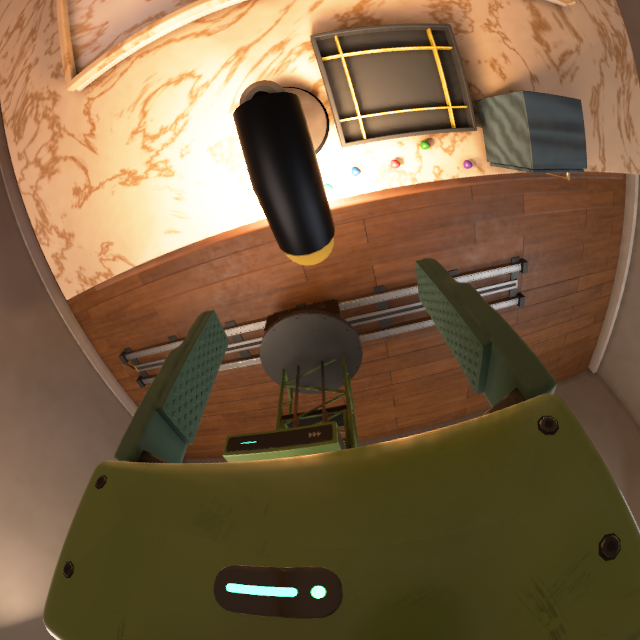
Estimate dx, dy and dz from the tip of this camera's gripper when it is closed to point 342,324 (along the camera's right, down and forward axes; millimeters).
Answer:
(101, 28, 1125)

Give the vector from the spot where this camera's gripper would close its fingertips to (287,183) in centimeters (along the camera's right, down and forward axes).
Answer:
(-2.9, -12.3, 11.2)

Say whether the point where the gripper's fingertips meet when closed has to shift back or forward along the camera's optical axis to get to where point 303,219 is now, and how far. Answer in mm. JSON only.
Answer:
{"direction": "forward", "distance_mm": 152}

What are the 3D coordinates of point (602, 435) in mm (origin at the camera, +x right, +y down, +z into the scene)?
(2194, 897, 1362)

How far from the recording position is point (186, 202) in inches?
21.07

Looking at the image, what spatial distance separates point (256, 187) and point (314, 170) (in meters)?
0.06

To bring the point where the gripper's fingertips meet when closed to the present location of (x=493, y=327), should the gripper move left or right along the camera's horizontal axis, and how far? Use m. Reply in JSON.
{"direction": "right", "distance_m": 0.056}

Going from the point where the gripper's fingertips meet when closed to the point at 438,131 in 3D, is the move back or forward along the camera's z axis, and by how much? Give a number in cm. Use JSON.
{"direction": "forward", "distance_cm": 29.5}

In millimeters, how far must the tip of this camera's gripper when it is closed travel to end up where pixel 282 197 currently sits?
173

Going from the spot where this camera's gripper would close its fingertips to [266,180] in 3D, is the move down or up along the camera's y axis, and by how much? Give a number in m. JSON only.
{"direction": "up", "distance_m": 0.127}

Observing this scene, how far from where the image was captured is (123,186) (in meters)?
0.50

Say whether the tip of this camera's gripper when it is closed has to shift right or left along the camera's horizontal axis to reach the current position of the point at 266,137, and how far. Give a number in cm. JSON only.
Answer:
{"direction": "left", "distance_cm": 4.9}

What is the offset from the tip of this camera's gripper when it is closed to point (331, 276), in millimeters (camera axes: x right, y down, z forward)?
(59, -207, 1285)

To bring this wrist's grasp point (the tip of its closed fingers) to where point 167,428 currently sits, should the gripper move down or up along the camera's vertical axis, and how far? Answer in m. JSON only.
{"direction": "down", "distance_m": 0.048}

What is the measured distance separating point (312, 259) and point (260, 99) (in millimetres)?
208

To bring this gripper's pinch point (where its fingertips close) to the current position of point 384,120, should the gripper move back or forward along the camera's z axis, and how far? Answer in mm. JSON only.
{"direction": "forward", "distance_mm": 307}

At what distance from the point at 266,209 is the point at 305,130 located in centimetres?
9.5

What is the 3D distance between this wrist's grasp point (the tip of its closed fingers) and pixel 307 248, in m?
0.20

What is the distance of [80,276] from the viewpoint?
60.7cm

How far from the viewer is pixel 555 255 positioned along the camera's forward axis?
4.410 ft
